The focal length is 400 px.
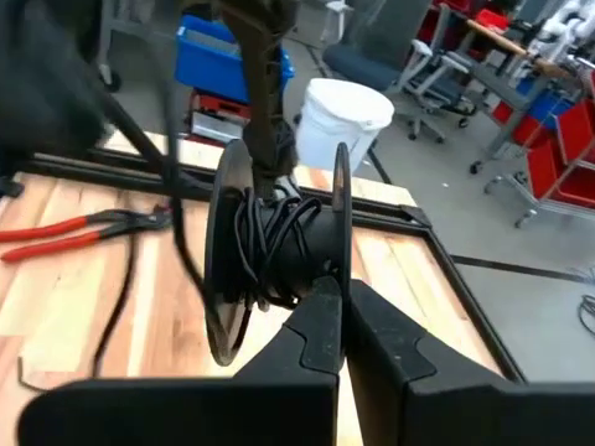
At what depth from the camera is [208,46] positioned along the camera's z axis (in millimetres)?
1859

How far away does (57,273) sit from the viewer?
47.6cm

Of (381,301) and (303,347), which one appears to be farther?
(381,301)

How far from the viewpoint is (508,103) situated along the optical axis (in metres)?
3.282

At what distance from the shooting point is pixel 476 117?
4.302 meters

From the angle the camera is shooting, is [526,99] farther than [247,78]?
Yes

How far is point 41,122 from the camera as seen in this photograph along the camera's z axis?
77 millimetres

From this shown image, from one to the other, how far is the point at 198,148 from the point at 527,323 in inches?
80.24

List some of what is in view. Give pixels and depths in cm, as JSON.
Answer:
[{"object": "black spool", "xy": [277, 248], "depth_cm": 12.6}]

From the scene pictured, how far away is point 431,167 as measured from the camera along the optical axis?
126.21 inches

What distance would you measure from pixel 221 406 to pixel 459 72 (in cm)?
407.0

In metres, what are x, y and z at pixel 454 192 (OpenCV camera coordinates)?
(1.180, -0.228, 2.991)

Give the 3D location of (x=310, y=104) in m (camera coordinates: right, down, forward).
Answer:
(0.060, -0.532, 1.806)

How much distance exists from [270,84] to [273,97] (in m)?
0.029

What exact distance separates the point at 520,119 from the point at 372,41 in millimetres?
1394

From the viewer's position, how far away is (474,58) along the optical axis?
3.820 m

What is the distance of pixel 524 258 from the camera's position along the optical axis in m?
2.613

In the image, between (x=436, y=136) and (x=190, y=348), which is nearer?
(x=190, y=348)
